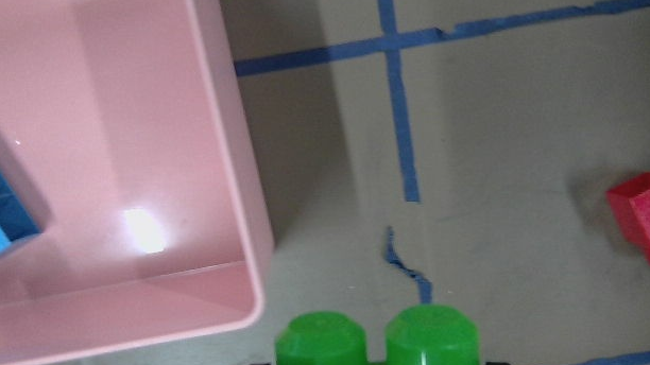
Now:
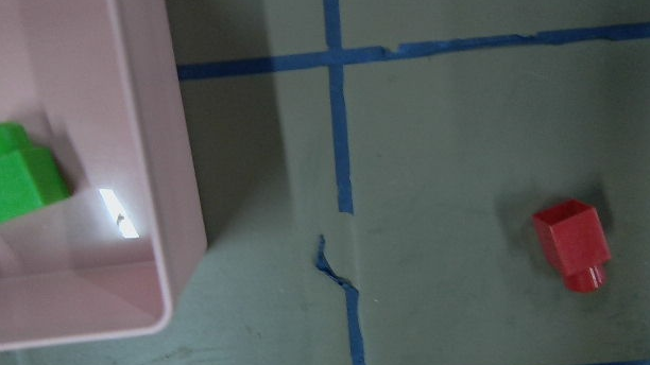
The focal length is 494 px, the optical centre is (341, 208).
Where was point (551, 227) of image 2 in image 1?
[632, 200]
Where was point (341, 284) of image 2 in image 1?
[413, 277]
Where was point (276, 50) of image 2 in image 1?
[332, 39]
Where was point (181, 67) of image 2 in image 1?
[237, 64]
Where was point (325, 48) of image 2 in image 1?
[380, 33]
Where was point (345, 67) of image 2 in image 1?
[402, 51]
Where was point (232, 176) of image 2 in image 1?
[295, 173]
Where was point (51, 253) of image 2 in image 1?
[118, 265]
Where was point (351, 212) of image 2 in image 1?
[417, 201]
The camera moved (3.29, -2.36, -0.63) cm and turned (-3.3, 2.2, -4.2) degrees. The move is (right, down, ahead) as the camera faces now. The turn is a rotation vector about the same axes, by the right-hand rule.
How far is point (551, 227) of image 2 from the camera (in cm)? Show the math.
In image 1: (632, 200)
Lens distortion: small
Corrected for the turn = (632, 200) rotated by (3.3, -2.2, 4.2) degrees = (608, 192)
Shift in x = 608 - 551 = 57 px
Pixels from centre = 608 - 341 = 267 px
Depth = (focal length × move right - pixels from centre × move ahead) / shift = (494 × 3.29 - 267 × (-0.63)) / 57 = (1625.26 - (-168.21)) / 57 = 1793.47 / 57 = 31.5 cm
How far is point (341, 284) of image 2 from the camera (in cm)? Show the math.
In image 1: (413, 277)
Lens distortion: small
Corrected for the turn = (413, 277) rotated by (3.3, -2.2, 4.2) degrees = (389, 252)
Shift in x = 389 - 341 = 48 px
Pixels from centre = 389 - 341 = 48 px
Depth = (focal length × move right - pixels from centre × move ahead) / shift = (494 × 3.29 - 48 × (-0.63)) / 48 = (1625.26 - (-30.24)) / 48 = 1655.5 / 48 = 34.5 cm
